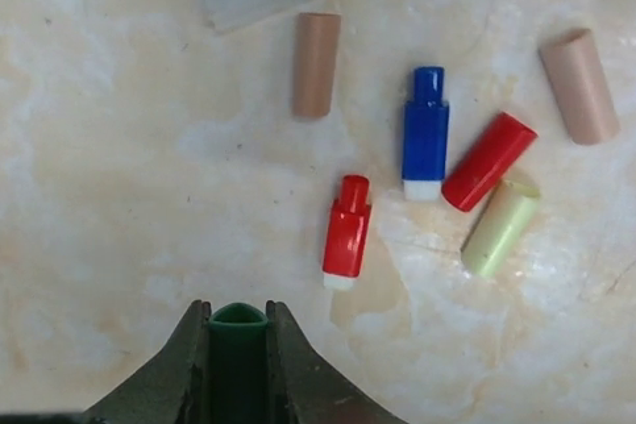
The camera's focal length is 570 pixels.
From the image, estimate how long the pale yellow cap at (516, 199) really is.
1. 8 mm 2. 17 mm 3. 4 mm 4. 33 mm
=> 4.
Teleop here, how wide is the pale yellow cap at (516, 199) so I can set the jaws, in millimetres?
=> 12 mm
I'd like the distance from the camera to the pale yellow cap at (516, 199).
1. 60 mm 2. 36 mm 3. 170 mm 4. 101 mm
=> 3.
